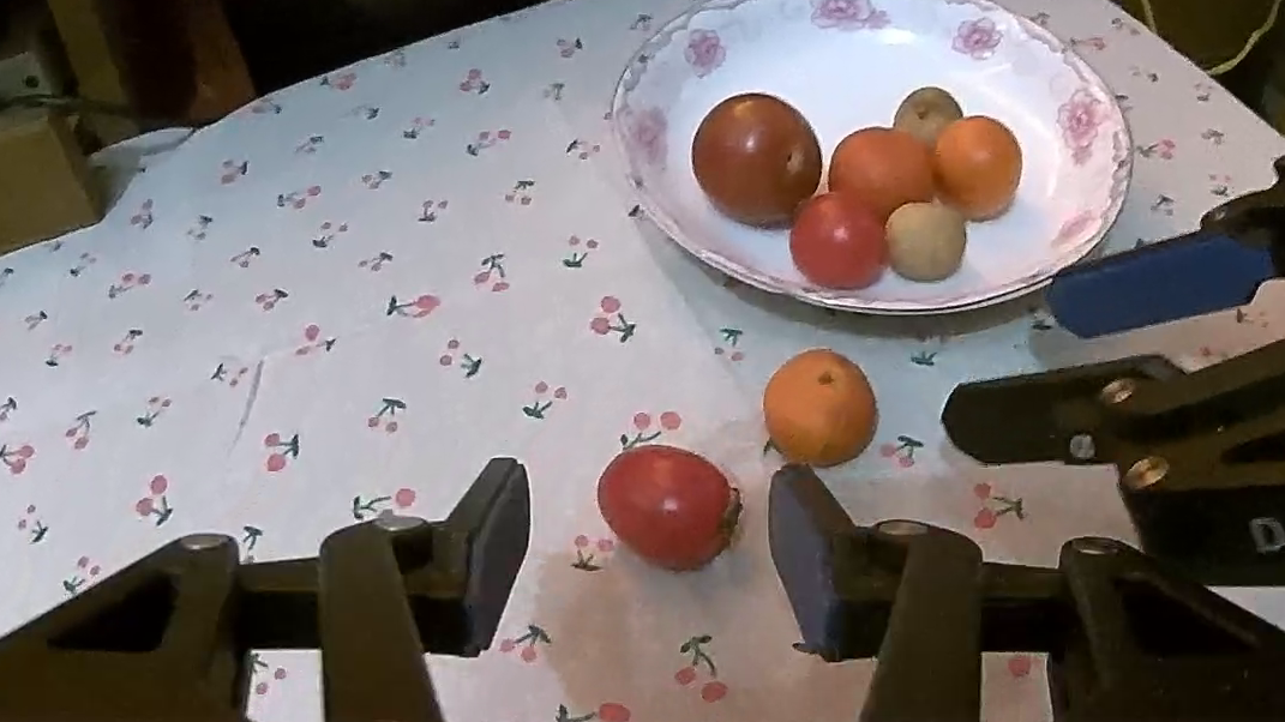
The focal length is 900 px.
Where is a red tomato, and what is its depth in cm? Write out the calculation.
Pixel: (667, 505)
Endpoints: (609, 465), (728, 545)
Apparent size = √((728 - 609)² + (545 - 465)²) = 143 px
Physical size ≈ 3.6 cm
Distance from the camera = focal length × physical size / apparent size = 900 × 3.6 / 143 = 22.7 cm
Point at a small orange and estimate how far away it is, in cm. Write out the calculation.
Pixel: (820, 405)
Endpoints: (811, 350), (827, 466)
Apparent size = √((827 - 811)² + (466 - 350)²) = 117 px
Physical size ≈ 3.1 cm
Distance from the camera = focal length × physical size / apparent size = 900 × 3.1 / 117 = 23.8 cm
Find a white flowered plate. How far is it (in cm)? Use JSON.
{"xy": [1063, 115], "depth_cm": 30.1}
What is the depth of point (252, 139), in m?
0.359
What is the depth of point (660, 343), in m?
0.272
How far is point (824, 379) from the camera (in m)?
0.231
